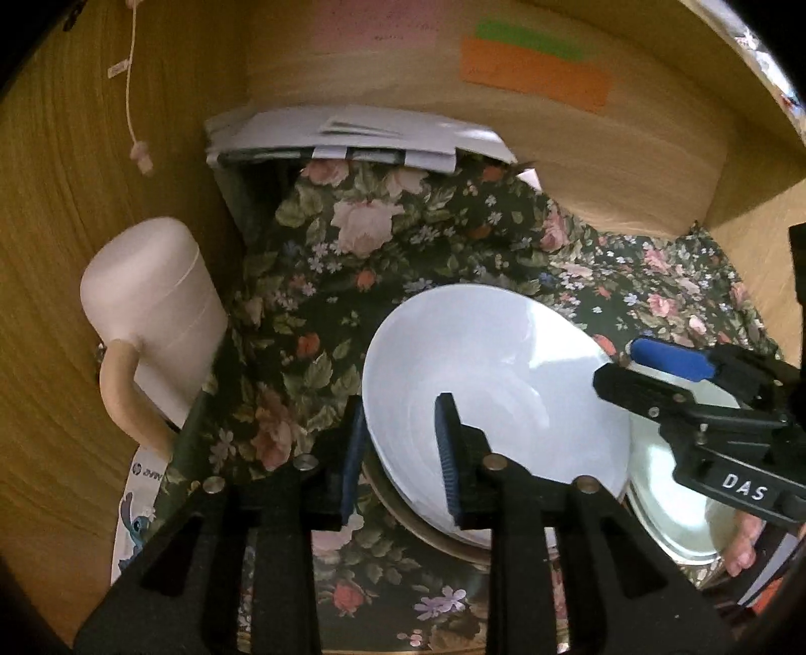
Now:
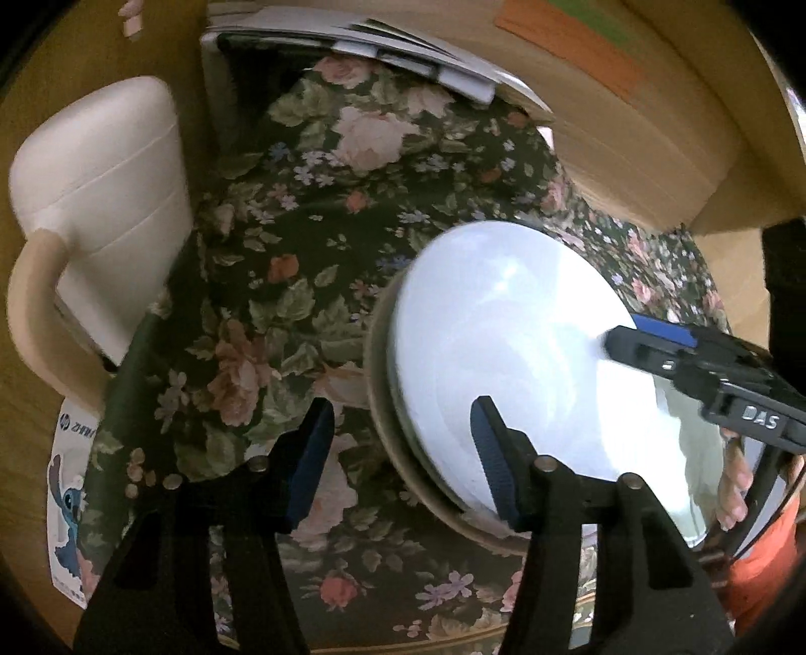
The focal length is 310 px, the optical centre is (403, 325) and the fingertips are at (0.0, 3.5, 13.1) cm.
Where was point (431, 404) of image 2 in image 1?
[406, 440]
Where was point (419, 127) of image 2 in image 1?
[403, 207]
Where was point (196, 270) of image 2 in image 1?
[234, 357]
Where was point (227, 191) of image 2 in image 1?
[256, 285]
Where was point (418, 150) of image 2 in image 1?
[408, 227]
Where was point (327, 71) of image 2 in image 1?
[314, 174]
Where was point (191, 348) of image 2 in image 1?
[235, 414]
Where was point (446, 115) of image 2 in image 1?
[424, 189]
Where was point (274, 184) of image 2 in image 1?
[293, 275]
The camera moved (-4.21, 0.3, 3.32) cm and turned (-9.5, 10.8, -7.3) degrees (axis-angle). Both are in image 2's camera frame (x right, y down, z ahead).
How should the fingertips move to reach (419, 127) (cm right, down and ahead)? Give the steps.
Same point in image 1: (403, 207)
Lens distortion: significant, but it mostly cancels in the depth
Corrected for the turn = (403, 207) rotated by (9.5, -10.8, 7.3) degrees = (362, 139)
Disparity in x = 362 − 419 = -57 px
Pixels from centre = 362 − 403 = -41 px
Depth = (focal length × move right − pixels from centre × move ahead) ÷ disparity = (310 × (-4.21) − (-41) × 3.32) ÷ (-57) = (-1305.1 − (-136.12)) ÷ (-57) = -1168.98 ÷ (-57) = 20.5 cm
Right of the camera ≈ 1.2 cm
Down from the camera ≈ -15.3 cm
Offset = (right, down, depth) − fingertips = (1.2, -15.3, 20.5) − (0.0, 3.5, 13.1) = (1.2, -18.8, 7.4) cm
Between the fingers? no
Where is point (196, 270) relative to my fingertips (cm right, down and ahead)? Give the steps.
Same point in image 1: (234, 357)
Lens distortion: too large to triangulate
Depth ≈ 11.7 cm
Right of the camera ≈ -9.5 cm
Down from the camera ≈ -2.5 cm
Offset = (right, down, depth) − fingertips = (-9.5, -2.5, 11.7) − (0.0, 3.5, 13.1) = (-9.5, -6.0, -1.4) cm
Between the fingers? no
